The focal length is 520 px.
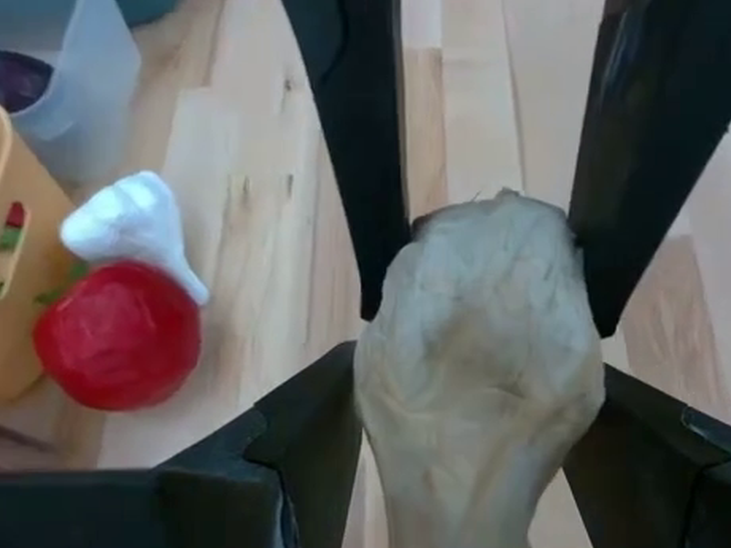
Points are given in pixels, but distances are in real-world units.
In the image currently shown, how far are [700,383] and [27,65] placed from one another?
1.326ft

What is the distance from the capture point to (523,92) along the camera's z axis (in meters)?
0.32

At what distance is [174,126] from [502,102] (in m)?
0.21

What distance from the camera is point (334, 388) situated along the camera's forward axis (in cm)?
8.3

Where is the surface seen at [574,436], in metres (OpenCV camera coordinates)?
(0.030, 0.023, 0.071)

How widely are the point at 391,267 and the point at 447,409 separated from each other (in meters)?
0.02

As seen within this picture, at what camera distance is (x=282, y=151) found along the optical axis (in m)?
0.32

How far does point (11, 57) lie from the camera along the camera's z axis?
1.008ft

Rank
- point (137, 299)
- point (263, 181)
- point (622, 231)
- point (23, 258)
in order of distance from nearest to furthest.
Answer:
point (622, 231)
point (137, 299)
point (23, 258)
point (263, 181)

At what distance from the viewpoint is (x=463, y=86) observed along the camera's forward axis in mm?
330

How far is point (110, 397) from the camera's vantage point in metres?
0.23

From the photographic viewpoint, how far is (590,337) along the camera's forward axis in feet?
0.23

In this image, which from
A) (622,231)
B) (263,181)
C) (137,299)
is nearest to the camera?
(622,231)

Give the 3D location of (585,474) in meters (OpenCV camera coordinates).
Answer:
(0.037, 0.034, 0.083)

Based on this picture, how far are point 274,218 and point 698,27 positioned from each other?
264mm

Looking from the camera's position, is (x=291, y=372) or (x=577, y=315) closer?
(x=577, y=315)

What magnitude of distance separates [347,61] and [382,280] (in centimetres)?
3.1

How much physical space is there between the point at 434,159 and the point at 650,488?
264mm

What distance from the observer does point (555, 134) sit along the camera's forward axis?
307mm

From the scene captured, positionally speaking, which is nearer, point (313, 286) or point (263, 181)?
point (313, 286)

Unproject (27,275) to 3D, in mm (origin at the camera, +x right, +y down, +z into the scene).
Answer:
(-157, 1, 252)

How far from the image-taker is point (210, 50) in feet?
1.20

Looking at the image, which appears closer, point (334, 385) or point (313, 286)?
point (334, 385)
